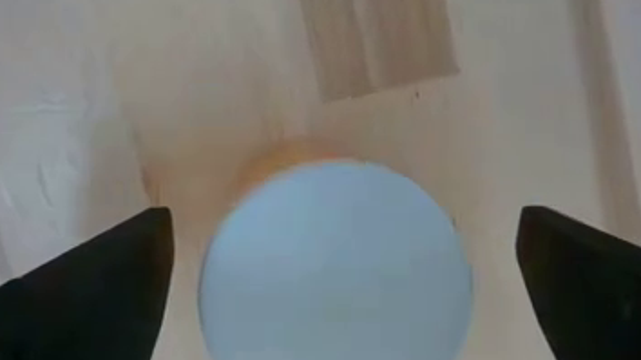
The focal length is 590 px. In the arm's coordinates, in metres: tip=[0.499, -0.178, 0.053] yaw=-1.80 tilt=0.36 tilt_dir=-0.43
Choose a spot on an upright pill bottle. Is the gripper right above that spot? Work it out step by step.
Upright pill bottle: pixel (335, 293)
Where the gripper would land: (351, 233)
Offset right in the picture ≈ -0.005 m
Offset up in the picture ≈ -0.007 m
Picture right, in the arm's axes = (cos(yaw), sin(yaw)) = (cos(-1.80), sin(-1.80)) = (-0.227, -0.974)
Picture up, in the arm's axes = (-sin(yaw), cos(yaw)) = (0.974, -0.227)
Move = offset right × picture right + offset up × picture up = -0.005 × (-0.227, -0.974) + (-0.007) × (0.974, -0.227) = (-0.006, 0.006) m
Goal = tip + move = (0.499, -0.178) + (-0.006, 0.006) = (0.493, -0.172) m
Length of the move = √((-0.006)² + 0.006²) = 0.008 m
Lined up (within 0.02 m)? 0.008 < 0.02, so yes
